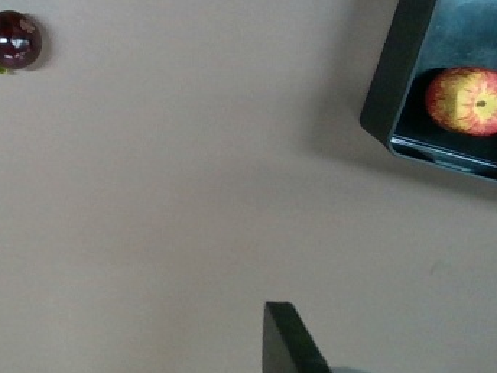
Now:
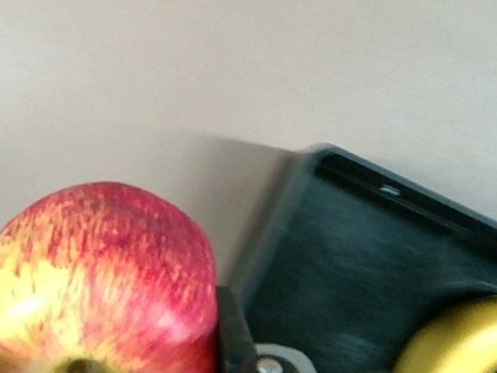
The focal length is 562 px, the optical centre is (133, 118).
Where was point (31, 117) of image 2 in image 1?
out of view
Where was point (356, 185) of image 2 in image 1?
out of view
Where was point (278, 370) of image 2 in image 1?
on the gripper
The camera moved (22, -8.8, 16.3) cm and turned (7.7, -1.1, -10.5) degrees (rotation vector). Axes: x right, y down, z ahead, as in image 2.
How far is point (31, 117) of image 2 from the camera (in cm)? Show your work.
Match in image 1: out of view, so can't triangulate
Estimated depth: about 43.6 cm
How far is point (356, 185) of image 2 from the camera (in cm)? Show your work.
Match in image 1: out of view, so can't triangulate
Estimated depth: about 41.8 cm
